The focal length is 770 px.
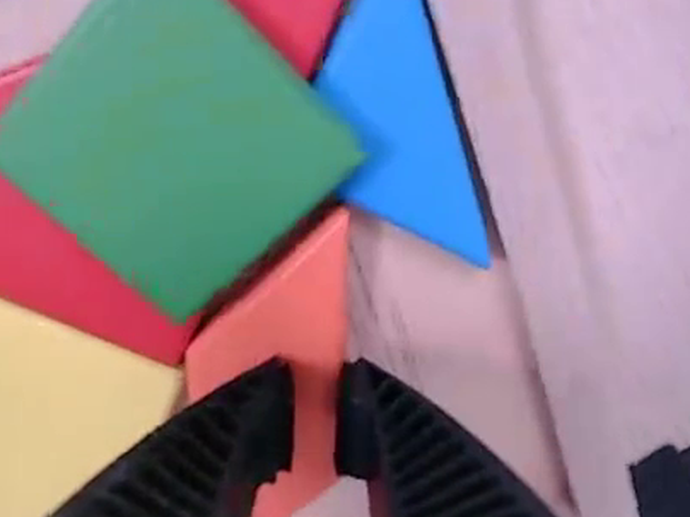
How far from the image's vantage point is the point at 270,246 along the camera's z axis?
0.11m

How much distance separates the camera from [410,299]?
4.83 inches

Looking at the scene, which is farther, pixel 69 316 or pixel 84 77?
pixel 69 316

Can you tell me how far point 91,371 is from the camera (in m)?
0.13

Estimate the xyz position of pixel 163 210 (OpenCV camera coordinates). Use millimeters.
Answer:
(-25, -7, 109)

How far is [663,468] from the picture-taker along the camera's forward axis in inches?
5.38

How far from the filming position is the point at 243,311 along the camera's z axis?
0.393 ft

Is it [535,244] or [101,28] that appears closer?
[101,28]

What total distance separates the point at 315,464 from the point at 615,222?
6.3 cm

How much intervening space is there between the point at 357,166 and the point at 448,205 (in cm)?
1.4

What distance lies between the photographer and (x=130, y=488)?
96 millimetres

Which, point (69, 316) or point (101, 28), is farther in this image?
point (69, 316)

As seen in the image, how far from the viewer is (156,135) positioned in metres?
0.10

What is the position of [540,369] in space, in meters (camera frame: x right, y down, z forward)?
(0.032, 0.018, 0.128)

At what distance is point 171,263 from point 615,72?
0.222ft

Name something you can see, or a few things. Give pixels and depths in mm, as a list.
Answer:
- green square (166, 151): 105 mm
- light blue triangle (402, 135): 109 mm

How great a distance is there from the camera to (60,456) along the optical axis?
0.13m

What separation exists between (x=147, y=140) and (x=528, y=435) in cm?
8.0
